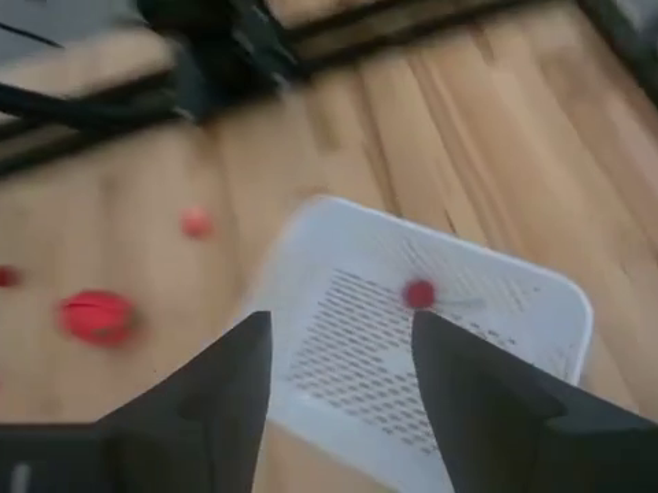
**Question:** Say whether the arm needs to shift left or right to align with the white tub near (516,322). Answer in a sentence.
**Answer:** The lateral correction needed for the white tub near (516,322) is to the right.

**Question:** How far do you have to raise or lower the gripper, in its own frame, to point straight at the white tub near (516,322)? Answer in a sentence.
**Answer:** The up/down offset of the white tub near (516,322) from the tool axis, in the gripper's own frame, is 11.1 cm down.

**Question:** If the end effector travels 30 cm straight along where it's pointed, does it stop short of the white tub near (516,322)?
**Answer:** Nope.

